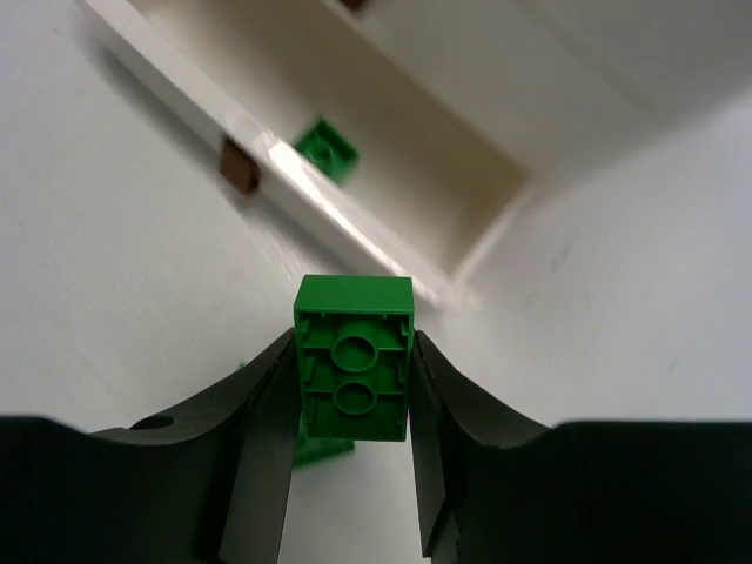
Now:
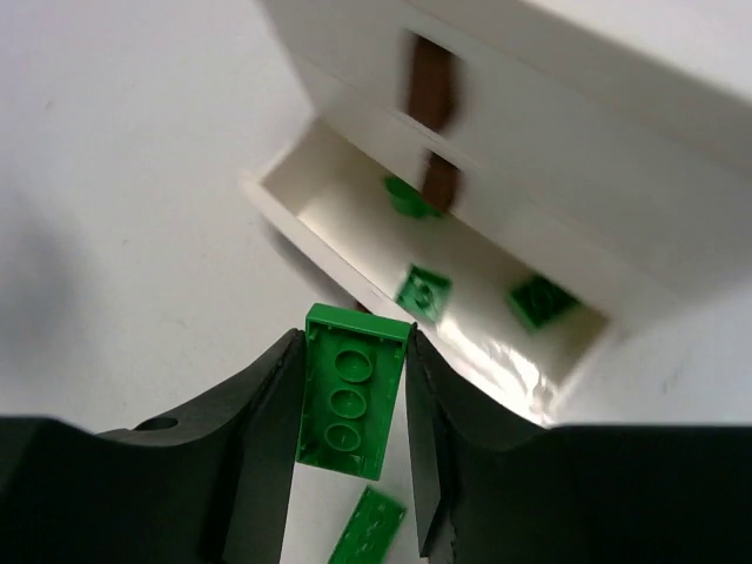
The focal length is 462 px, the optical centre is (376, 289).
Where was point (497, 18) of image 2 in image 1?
out of view
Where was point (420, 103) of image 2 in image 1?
out of view
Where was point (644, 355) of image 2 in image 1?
[539, 231]
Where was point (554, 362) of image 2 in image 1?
[452, 234]
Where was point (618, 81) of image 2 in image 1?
out of view
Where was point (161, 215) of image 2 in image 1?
out of view
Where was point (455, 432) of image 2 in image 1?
on the gripper
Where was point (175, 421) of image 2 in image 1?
on the gripper
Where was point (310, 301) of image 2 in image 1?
[155, 148]
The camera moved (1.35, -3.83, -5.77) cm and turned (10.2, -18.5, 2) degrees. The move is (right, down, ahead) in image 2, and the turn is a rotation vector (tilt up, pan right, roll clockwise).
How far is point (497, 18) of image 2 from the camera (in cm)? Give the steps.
Match in image 1: out of view, so can't triangulate
Estimated depth: about 12.4 cm
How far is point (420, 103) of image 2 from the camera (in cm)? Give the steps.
Match in image 1: out of view, so can't triangulate
Estimated depth: about 17.5 cm
